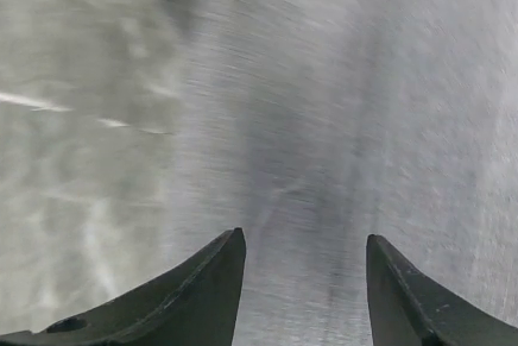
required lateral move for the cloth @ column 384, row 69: right
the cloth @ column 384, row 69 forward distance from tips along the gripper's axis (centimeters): 8.5
